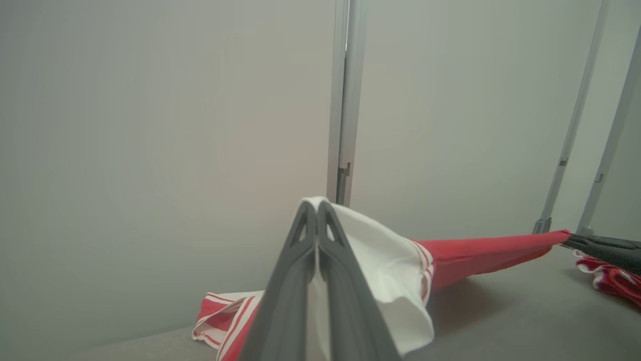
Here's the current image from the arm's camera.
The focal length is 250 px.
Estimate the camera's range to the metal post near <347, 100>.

Roughly 558 mm from the viewpoint.

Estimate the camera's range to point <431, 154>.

Roughly 691 mm from the viewpoint.

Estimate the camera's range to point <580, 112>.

Roughly 878 mm from the viewpoint.

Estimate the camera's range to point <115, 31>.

Roughly 358 mm from the viewpoint.

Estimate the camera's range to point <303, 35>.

Roughly 473 mm from the viewpoint.

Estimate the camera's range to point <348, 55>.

Roughly 531 mm from the viewpoint.

